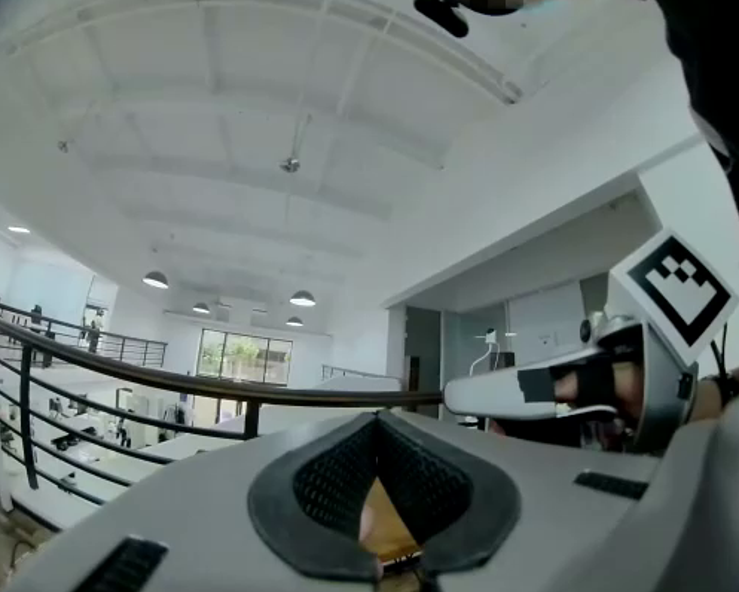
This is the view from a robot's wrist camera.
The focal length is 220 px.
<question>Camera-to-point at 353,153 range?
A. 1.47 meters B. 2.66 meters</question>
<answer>B</answer>
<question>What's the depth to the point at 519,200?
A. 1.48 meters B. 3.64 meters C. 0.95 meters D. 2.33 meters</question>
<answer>A</answer>
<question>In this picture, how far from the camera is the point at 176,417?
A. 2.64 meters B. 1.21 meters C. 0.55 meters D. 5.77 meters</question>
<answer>D</answer>
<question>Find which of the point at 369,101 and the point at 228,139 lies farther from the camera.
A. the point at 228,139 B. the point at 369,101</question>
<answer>A</answer>
